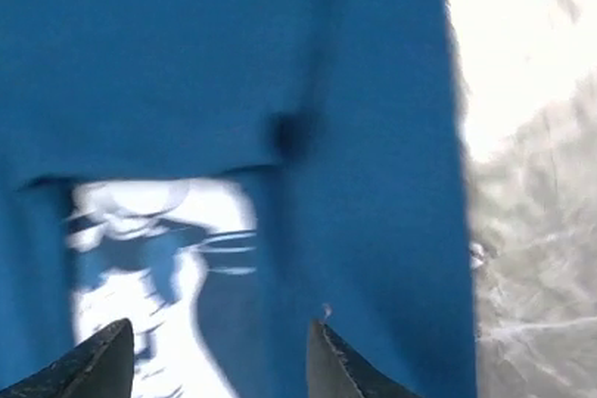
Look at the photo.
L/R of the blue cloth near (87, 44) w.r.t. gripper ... Left.
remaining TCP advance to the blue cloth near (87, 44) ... 4.8 inches.
